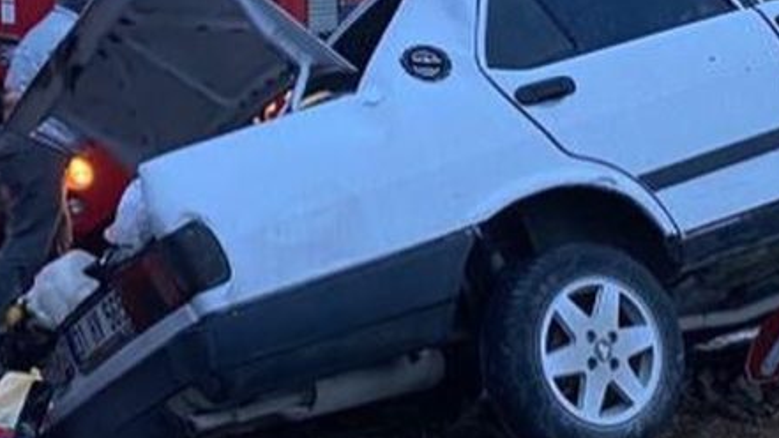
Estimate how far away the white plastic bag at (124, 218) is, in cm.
459.0
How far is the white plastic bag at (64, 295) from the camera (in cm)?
529.7
